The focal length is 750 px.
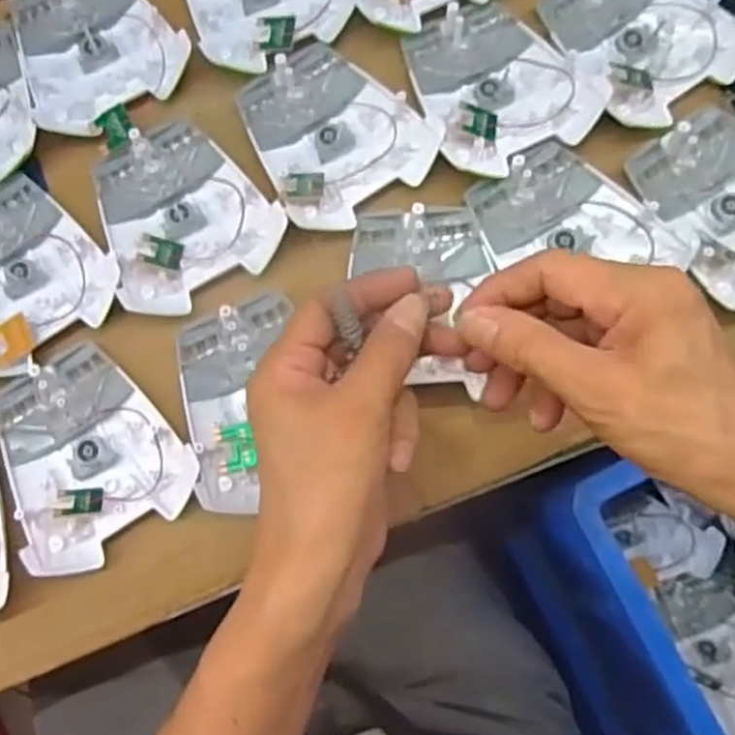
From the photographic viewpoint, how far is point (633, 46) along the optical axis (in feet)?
1.530

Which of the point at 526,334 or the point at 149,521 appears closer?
the point at 526,334

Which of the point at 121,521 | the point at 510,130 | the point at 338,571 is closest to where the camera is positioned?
the point at 338,571

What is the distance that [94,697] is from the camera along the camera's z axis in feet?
1.739

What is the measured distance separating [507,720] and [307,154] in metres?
0.382

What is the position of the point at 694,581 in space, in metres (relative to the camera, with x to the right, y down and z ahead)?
(0.243, 0.159, 0.621)

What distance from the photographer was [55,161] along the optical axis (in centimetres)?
43.0

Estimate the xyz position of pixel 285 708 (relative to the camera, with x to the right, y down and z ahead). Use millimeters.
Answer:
(-36, 141, 322)

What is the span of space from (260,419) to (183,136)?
20.4 centimetres

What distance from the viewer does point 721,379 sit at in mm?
297

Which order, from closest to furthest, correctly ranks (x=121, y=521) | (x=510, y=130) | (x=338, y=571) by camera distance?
(x=338, y=571)
(x=121, y=521)
(x=510, y=130)

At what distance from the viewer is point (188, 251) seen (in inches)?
16.74

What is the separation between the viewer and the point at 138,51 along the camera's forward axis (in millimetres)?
440

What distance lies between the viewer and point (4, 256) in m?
0.411

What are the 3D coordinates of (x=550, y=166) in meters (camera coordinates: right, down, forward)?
(0.106, -0.120, 0.452)

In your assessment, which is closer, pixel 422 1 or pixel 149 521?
pixel 149 521

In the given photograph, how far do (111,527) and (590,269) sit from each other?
27.2 centimetres

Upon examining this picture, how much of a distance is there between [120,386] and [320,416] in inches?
6.11

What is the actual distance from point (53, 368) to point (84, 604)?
0.129 m

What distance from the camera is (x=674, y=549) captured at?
60.9cm

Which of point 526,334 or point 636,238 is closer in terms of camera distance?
point 526,334

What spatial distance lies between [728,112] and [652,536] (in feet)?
1.050

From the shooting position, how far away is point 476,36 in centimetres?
45.8
